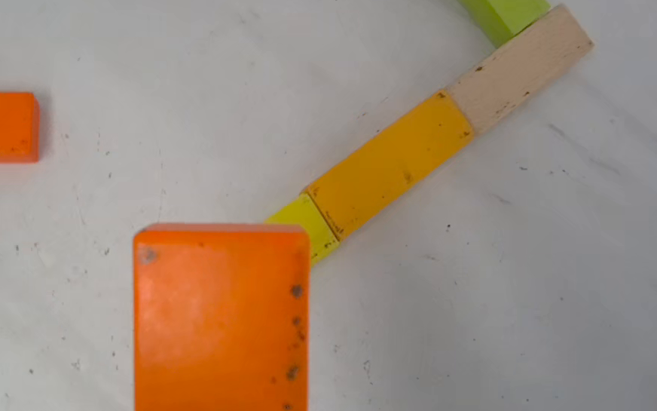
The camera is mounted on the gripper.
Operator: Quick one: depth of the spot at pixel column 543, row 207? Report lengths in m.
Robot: 0.299
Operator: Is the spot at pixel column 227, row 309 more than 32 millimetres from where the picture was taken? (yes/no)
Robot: yes
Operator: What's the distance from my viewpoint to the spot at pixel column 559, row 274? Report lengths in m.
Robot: 0.294
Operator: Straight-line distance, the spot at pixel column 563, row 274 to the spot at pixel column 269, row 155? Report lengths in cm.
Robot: 16.4
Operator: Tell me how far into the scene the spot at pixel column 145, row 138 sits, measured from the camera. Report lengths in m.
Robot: 0.238
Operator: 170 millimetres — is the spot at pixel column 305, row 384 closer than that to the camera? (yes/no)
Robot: yes
